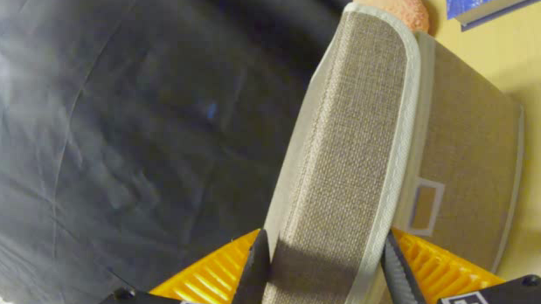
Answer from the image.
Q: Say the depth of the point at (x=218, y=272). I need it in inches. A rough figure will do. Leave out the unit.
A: 4
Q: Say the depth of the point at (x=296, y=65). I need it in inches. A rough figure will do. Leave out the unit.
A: 26
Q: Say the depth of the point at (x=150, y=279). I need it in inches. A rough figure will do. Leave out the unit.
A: 24
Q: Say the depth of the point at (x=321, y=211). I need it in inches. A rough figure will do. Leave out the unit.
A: 5
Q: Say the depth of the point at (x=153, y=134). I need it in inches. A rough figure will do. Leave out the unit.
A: 24
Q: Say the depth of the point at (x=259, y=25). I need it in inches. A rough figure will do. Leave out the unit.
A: 25
